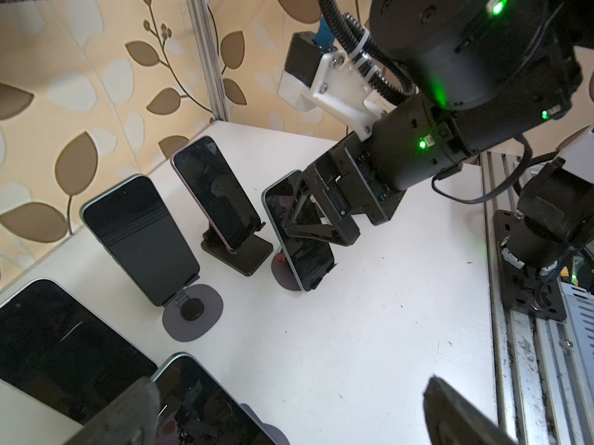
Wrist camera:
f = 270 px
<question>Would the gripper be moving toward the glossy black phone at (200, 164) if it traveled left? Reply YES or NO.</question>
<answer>YES</answer>
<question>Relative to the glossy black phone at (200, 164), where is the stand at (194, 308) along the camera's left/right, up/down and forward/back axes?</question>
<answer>Left by 1.7 cm / down by 18.8 cm / forward by 2.5 cm</answer>
